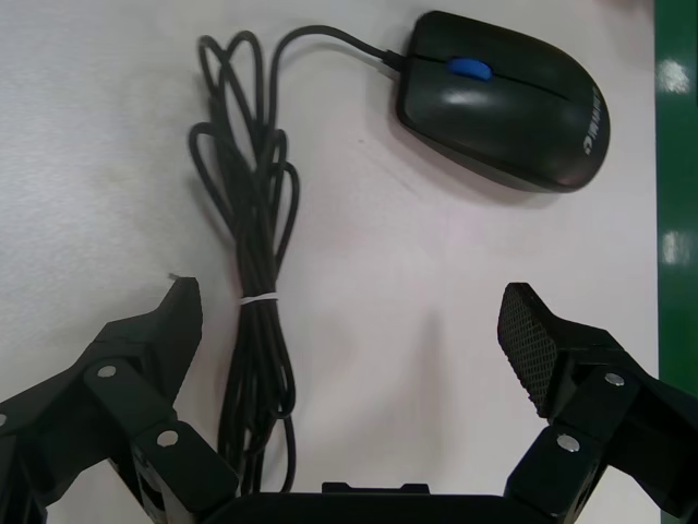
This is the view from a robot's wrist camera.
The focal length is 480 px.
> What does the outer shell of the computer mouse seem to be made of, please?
Dark, smooth plastic
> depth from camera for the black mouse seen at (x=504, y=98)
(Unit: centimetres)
21 centimeters, roughly.
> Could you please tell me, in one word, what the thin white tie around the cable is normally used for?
Bundling
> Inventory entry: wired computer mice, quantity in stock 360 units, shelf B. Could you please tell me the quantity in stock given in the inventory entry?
360 units
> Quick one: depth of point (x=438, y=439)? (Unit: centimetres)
Around 22 centimeters.
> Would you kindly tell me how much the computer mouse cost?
I'm afraid I can't tell the price of the mouse from the photo.
